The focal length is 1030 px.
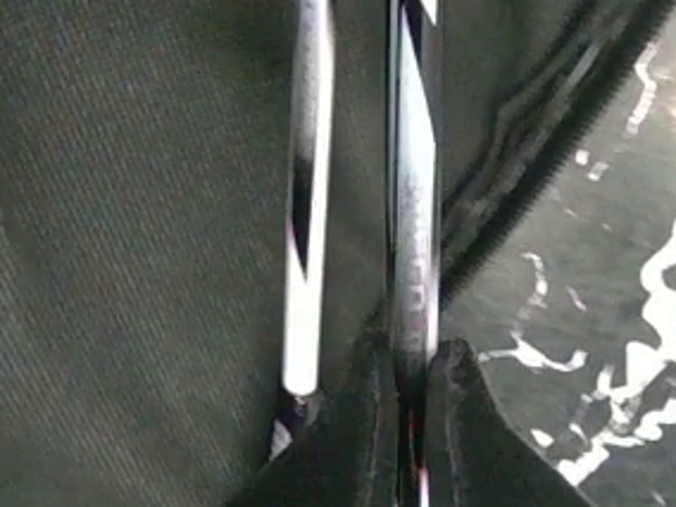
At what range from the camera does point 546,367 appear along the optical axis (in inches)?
9.71

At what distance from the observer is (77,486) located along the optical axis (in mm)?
272

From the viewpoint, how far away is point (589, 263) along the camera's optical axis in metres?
0.231

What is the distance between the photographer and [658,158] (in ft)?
0.708

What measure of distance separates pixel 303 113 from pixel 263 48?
0.051ft

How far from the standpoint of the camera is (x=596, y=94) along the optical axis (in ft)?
0.687

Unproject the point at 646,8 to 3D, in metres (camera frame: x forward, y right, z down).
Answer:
(0.199, 0.062, -0.049)

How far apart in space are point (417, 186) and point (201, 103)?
109 millimetres

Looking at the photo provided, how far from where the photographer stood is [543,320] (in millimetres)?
240

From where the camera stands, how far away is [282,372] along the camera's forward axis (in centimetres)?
25.3

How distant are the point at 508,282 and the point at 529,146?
3.5 cm

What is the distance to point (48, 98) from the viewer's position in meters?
0.219

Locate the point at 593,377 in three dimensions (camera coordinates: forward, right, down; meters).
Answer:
(0.247, 0.062, 0.030)

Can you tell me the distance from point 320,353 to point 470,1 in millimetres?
90

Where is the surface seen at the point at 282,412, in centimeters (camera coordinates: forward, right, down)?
(26.1, -1.3, 4.0)

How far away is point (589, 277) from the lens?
232mm

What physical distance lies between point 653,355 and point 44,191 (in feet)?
0.474

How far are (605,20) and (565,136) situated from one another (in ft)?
0.088
